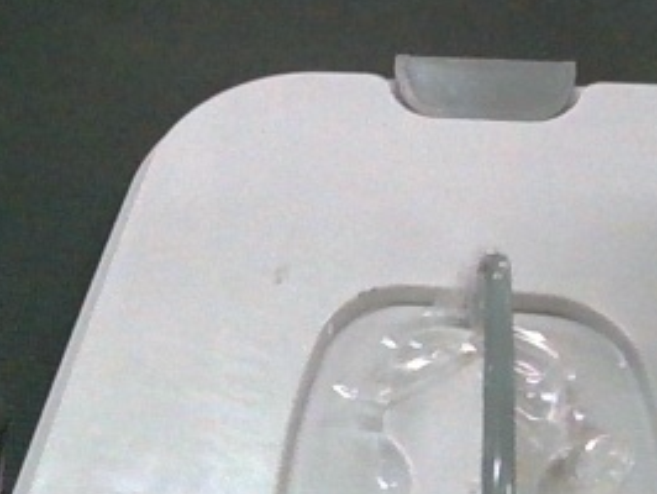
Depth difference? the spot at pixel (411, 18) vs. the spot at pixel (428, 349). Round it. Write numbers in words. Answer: Eighteen centimetres.
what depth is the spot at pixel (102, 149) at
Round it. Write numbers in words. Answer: Thirty-seven centimetres.
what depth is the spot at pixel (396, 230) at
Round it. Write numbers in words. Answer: Twenty-eight centimetres.
